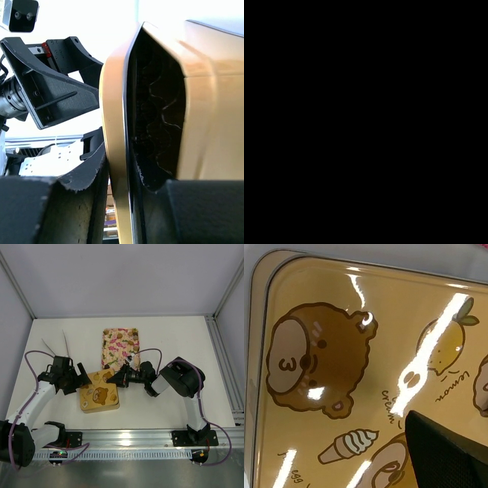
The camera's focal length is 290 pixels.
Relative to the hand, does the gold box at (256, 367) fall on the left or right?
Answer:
left
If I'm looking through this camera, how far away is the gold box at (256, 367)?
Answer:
approximately 15 centimeters
